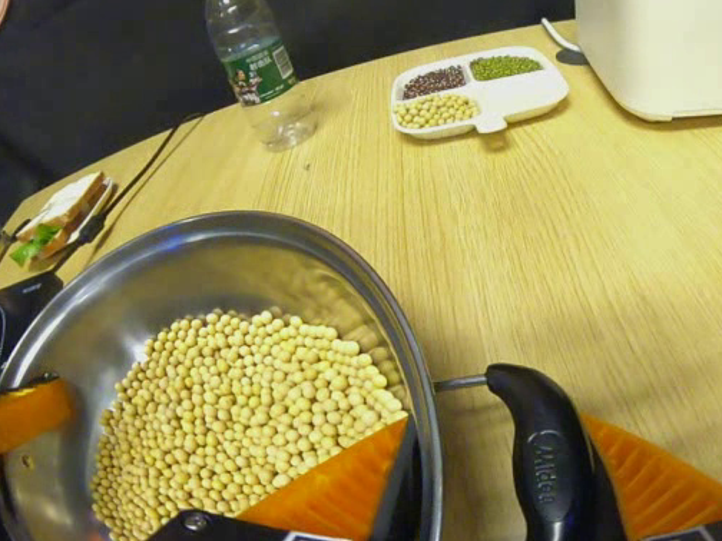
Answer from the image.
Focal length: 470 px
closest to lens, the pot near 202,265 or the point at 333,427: the point at 333,427
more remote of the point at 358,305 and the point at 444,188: the point at 444,188
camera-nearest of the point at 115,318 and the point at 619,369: the point at 619,369
